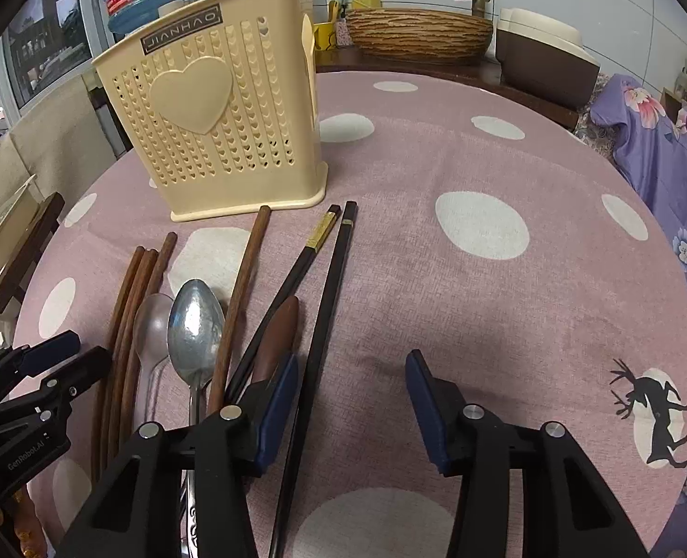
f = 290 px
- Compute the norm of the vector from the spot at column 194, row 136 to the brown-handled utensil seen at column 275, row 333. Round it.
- 13 cm
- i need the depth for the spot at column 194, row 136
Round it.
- 15 cm
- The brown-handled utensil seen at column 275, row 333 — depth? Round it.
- 13 cm
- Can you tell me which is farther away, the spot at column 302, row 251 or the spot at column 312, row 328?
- the spot at column 302, row 251
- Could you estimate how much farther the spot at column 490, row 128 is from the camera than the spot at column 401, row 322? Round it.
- 13 cm
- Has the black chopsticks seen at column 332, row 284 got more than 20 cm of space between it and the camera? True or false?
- false
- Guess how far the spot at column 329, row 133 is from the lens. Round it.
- 27 cm
